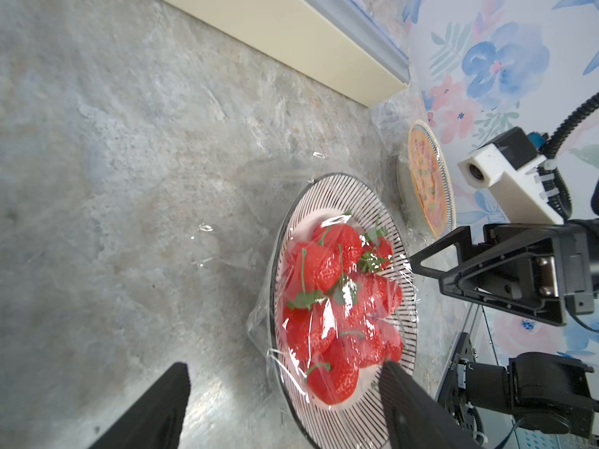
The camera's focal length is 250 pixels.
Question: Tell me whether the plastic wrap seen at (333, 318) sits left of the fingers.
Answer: Nope

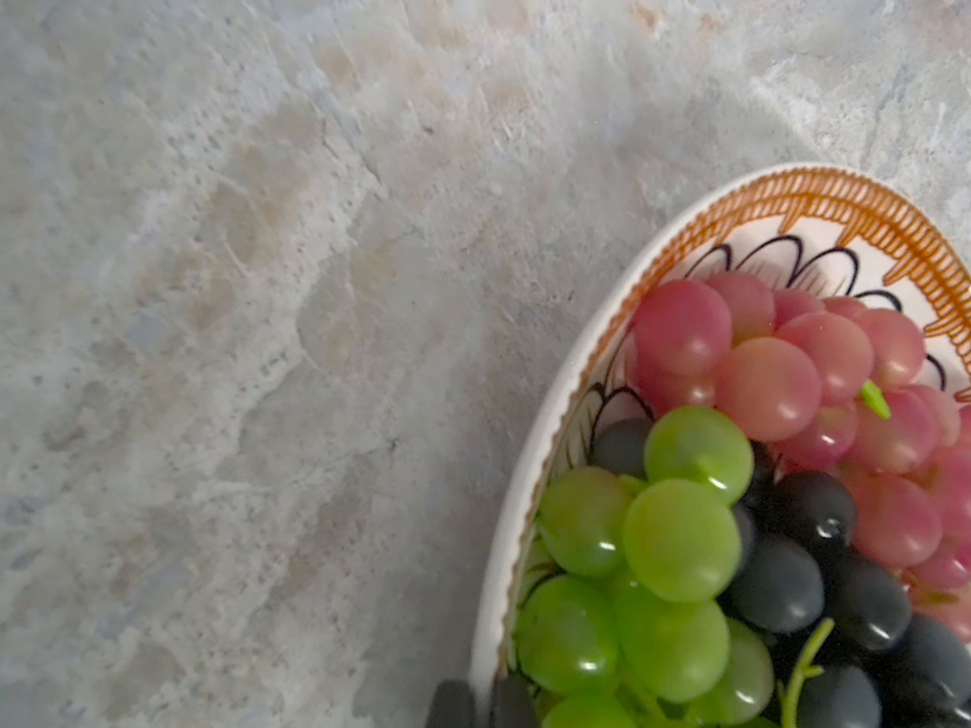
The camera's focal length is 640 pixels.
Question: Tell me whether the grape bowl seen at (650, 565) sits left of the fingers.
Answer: Nope

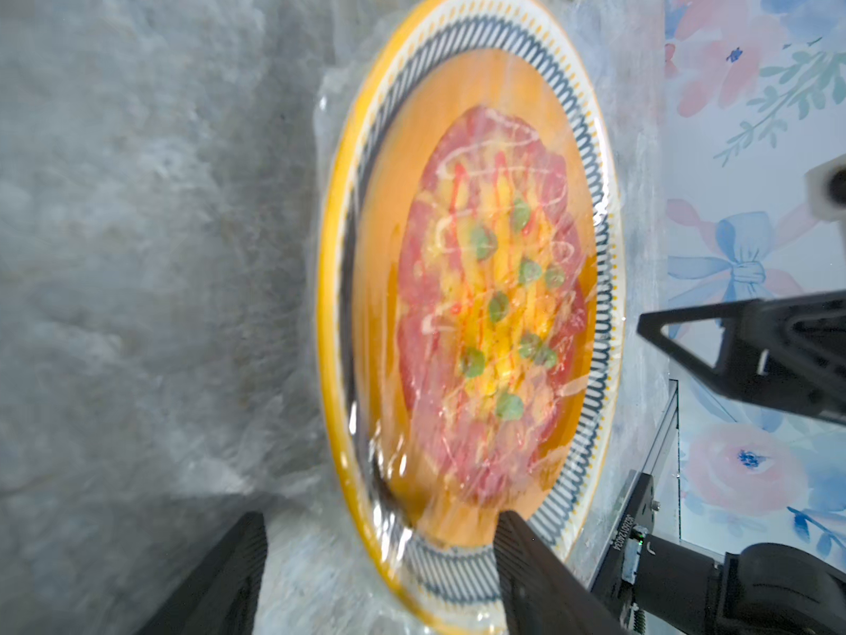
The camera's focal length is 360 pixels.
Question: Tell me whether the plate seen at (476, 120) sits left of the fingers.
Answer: Nope

